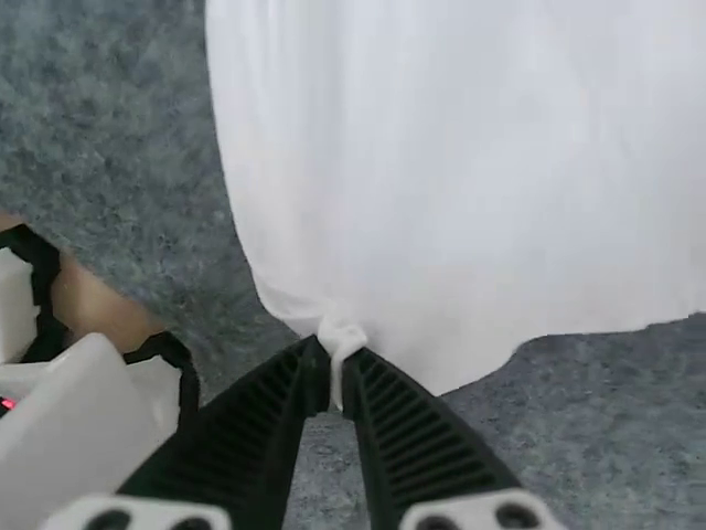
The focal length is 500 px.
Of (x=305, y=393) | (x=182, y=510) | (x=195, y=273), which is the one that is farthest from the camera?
(x=195, y=273)

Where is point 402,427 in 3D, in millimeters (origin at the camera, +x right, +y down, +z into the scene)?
(10, 32, 97)

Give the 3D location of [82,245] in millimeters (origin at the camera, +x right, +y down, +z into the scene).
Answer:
(-80, -4, 151)

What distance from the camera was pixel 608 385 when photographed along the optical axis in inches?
6.27

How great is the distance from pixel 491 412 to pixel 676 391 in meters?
0.057

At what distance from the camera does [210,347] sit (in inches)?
6.53

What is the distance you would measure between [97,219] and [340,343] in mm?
81

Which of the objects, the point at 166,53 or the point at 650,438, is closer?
the point at 166,53

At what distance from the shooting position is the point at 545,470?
17.8cm

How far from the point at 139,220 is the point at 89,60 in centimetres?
4.3

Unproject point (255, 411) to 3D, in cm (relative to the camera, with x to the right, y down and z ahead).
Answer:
(-1.9, 3.0, 10.0)

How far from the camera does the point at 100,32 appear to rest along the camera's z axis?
4.79 inches

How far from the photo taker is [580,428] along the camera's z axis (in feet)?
0.551

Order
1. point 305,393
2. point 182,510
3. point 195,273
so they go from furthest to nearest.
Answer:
1. point 195,273
2. point 305,393
3. point 182,510

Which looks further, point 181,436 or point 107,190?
point 107,190

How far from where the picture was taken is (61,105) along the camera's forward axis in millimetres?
131

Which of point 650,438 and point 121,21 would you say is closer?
point 121,21

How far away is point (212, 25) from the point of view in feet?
0.394

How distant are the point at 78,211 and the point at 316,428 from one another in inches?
4.05

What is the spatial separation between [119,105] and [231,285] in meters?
0.058

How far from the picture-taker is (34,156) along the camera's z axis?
0.138 meters

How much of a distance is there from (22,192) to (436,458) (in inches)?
5.27

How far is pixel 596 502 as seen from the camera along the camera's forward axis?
0.183 metres
